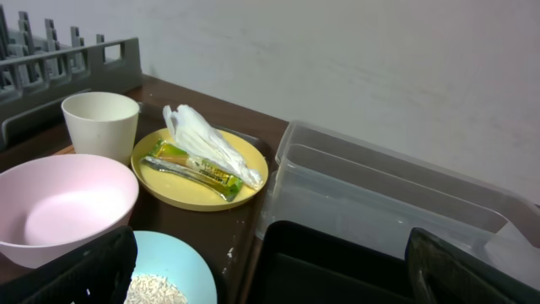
Question: Depth estimate for the pale wall near (354, 58), please. [centimeters] Answer in a sentence.
Answer: It's roughly 53.2 cm from the lens.

Question: distance between the pale wall near (354, 58) and the point at (326, 51) (centimeters)? Tell me briefly.
Answer: Roughly 5.8 cm.

Question: What's the depth to the point at (432, 112) (centimeters)? Tell me briefly.
Answer: Approximately 54.1 cm.

Question: Please give distance of the point at (385, 186) from the point at (432, 112). [centimeters] Answer in a sentence.
Answer: I'd say 24.0 cm.

Question: I want to know how far the point at (326, 51) is from the camera. [centimeters] Tell me briefly.
Answer: Depth: 54.0 cm.

